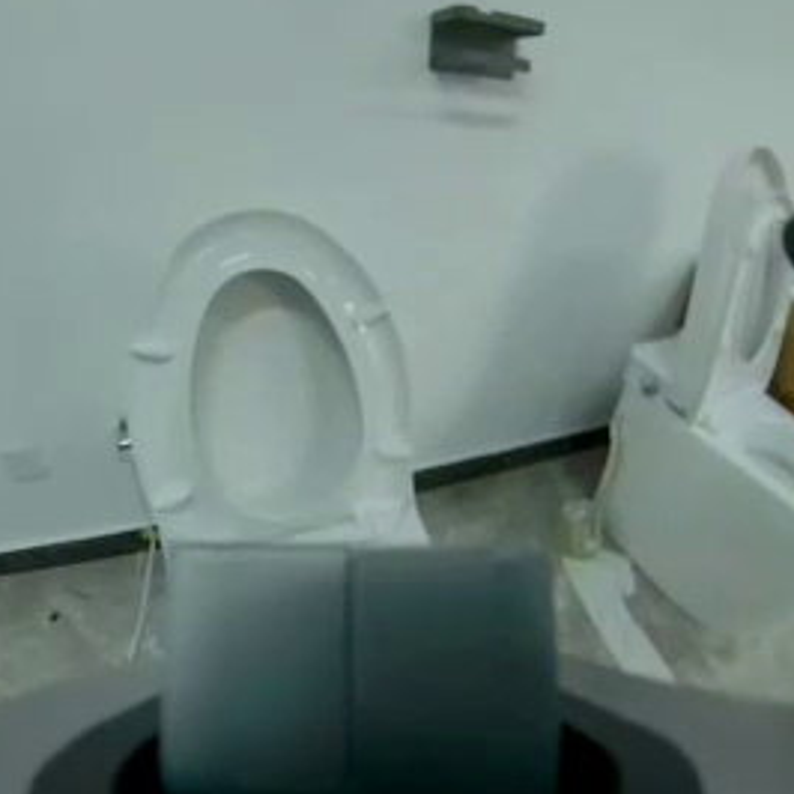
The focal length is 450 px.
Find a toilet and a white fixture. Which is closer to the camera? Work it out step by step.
Toilet: pixel (744, 514), depth ~ 69.4 cm
White fixture: pixel (267, 362), depth ~ 54.4 cm
Compare the depths: 54.4 < 69.4
Closer: white fixture
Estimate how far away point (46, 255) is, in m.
0.64
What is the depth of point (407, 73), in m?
0.63
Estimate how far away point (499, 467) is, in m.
1.25
